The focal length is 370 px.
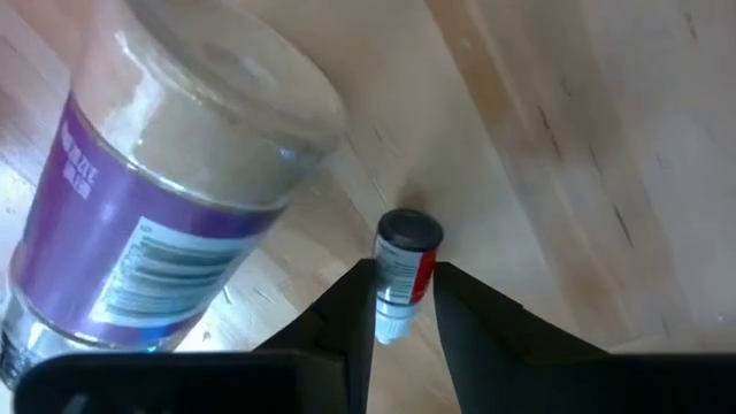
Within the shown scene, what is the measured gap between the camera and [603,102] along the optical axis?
3.67 inches

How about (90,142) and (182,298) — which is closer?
(90,142)

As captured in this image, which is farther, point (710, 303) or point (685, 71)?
point (710, 303)

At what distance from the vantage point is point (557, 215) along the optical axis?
4.38 inches

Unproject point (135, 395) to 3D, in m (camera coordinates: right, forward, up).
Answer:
(-0.023, 0.036, -0.018)

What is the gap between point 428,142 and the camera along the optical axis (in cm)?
10.1

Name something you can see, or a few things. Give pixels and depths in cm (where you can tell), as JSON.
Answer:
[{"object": "tiny bottle", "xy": [404, 267], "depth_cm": 10.4}, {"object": "clear spice jar", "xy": [161, 217]}]

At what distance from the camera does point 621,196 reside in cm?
10.7

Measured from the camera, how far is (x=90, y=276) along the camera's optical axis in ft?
0.24

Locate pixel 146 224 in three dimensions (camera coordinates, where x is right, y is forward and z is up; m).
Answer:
(-0.040, 0.065, -0.002)

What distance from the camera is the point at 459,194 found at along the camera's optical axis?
0.359ft

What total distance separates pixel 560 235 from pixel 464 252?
0.03m

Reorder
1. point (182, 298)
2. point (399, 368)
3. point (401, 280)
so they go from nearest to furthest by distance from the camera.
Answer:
point (182, 298) → point (401, 280) → point (399, 368)

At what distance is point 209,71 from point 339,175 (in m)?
0.05

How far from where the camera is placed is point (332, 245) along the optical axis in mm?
121

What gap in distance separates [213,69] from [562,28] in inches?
3.01

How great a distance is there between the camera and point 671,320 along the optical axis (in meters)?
0.13
